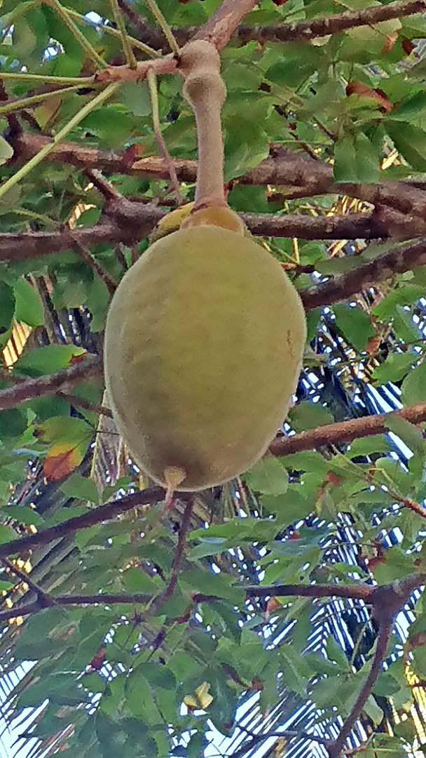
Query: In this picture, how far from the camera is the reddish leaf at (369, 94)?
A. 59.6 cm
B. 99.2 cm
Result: B. 99.2 cm
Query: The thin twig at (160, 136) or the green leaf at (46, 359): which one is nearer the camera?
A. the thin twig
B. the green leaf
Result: A. the thin twig
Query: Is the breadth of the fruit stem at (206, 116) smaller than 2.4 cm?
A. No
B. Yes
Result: B. Yes
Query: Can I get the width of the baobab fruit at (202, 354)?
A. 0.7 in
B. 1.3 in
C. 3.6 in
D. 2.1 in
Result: C. 3.6 in
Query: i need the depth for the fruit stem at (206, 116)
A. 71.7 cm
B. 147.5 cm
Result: A. 71.7 cm
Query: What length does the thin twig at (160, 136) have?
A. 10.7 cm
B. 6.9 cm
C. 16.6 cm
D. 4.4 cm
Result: B. 6.9 cm
